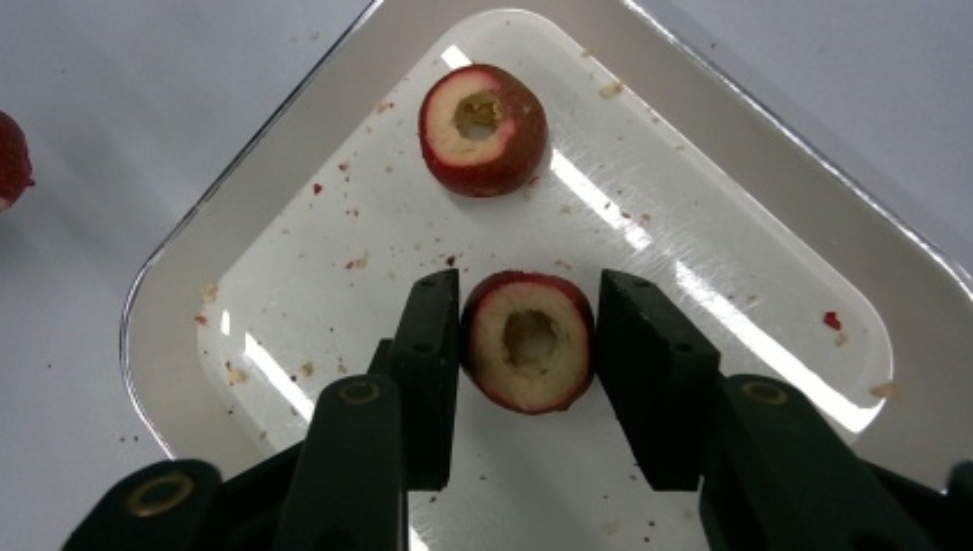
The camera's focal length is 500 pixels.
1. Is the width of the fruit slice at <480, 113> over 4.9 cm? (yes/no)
no
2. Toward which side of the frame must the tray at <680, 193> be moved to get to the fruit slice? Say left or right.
left
